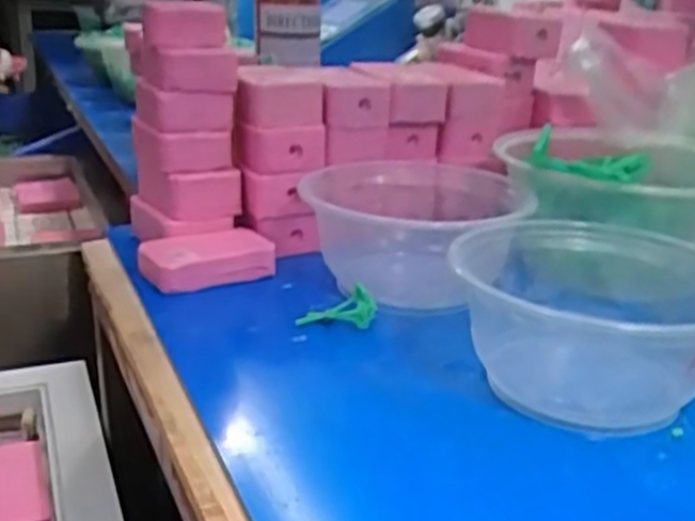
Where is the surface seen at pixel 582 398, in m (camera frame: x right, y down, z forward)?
(0.102, 0.060, 0.347)

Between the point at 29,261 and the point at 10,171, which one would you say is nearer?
the point at 29,261

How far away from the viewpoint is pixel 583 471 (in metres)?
0.32

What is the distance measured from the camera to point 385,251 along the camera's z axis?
514mm

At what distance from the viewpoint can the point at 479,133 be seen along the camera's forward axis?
0.57 metres

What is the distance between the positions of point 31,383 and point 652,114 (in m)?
0.53

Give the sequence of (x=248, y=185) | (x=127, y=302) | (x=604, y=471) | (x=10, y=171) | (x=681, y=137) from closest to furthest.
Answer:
(x=604, y=471)
(x=127, y=302)
(x=248, y=185)
(x=681, y=137)
(x=10, y=171)

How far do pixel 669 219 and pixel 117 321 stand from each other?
30.6cm

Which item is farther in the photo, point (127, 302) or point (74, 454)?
point (74, 454)

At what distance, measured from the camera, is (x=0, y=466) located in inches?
24.02

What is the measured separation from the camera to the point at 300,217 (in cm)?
52.4

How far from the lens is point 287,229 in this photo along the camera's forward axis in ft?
1.72

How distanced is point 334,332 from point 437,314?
0.06m

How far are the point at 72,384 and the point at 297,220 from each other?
27.6 centimetres

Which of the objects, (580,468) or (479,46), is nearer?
(580,468)

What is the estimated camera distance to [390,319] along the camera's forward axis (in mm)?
439

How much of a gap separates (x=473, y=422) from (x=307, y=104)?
9.25 inches

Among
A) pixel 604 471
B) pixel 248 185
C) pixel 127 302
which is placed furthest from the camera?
pixel 248 185

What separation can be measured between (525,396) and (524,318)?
0.171 feet

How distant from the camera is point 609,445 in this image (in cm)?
33.1

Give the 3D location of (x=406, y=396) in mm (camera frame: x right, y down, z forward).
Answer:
(27, 62, 365)

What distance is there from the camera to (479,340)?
0.39 metres

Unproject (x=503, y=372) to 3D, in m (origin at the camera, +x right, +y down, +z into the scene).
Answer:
(0.074, 0.053, 0.382)
